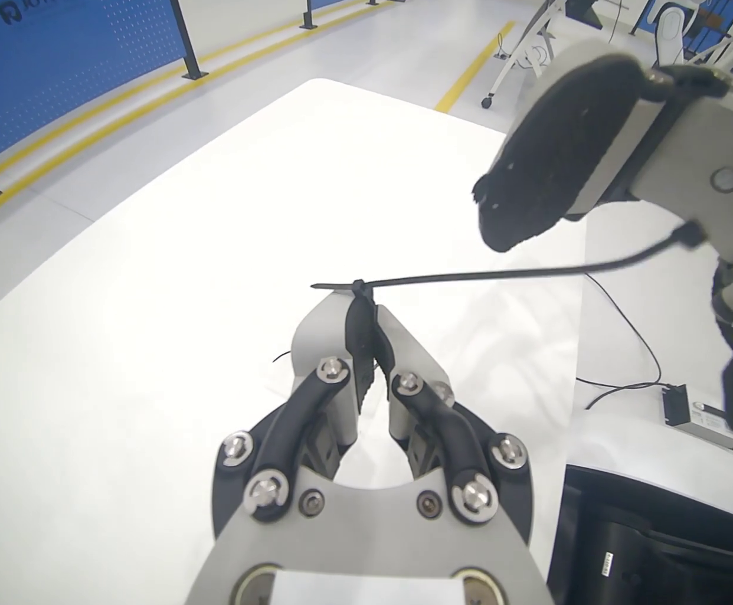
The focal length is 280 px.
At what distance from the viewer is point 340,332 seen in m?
0.109

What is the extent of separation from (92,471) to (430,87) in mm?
2562

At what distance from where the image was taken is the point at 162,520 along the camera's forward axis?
0.197 m

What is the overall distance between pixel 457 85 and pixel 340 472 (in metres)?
2.630

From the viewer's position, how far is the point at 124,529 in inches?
7.53

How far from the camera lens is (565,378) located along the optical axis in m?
0.278

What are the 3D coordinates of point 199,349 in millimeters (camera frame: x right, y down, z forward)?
(-162, 45, 269)

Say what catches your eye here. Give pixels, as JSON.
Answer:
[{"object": "zip tie", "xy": [485, 277]}]

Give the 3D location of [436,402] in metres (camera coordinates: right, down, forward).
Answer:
(0.021, 0.030, 0.083)

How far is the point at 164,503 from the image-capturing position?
0.203 m

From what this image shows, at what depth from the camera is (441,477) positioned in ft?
0.211

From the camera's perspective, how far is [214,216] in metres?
0.358

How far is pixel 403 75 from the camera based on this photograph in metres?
2.088

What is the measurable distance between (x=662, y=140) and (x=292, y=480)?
15.0 centimetres

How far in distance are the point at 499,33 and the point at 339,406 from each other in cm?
406.1

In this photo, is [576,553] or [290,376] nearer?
[290,376]

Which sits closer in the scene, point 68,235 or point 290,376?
point 290,376

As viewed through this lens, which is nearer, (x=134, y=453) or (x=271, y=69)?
(x=134, y=453)
